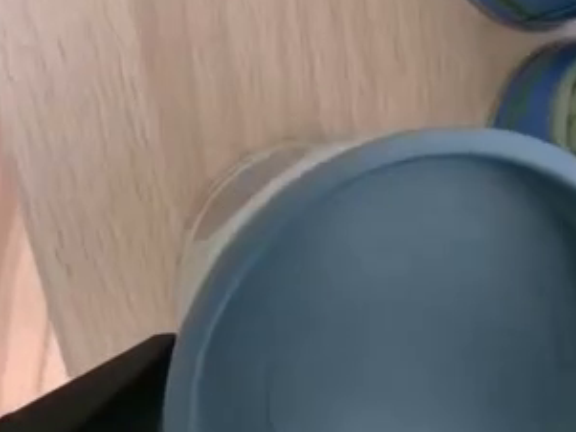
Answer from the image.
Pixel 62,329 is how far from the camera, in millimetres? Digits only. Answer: 144
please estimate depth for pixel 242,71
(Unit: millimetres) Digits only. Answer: 150
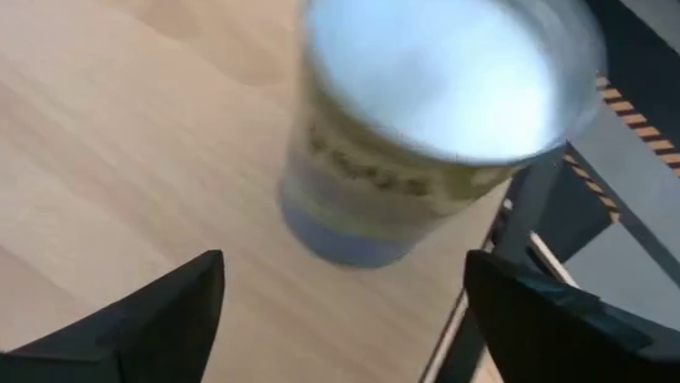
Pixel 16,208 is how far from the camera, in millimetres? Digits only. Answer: 152
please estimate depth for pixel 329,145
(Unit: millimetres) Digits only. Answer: 108
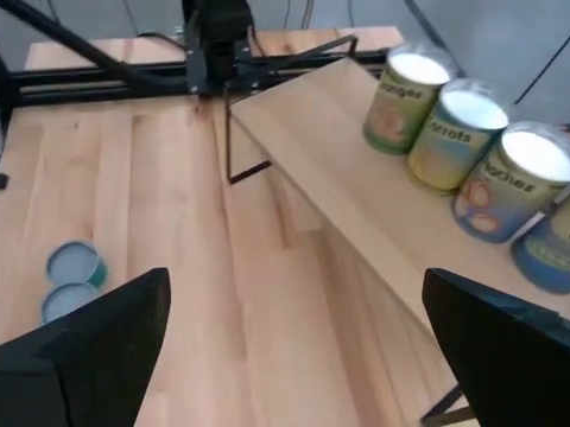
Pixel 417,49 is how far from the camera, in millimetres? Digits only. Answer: 403
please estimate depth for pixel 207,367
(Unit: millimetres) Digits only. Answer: 433
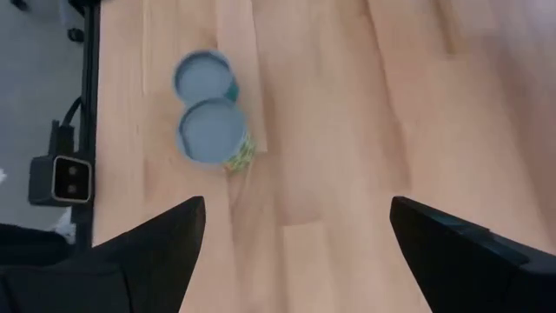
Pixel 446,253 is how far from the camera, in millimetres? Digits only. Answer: 77
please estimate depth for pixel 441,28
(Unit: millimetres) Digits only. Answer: 318
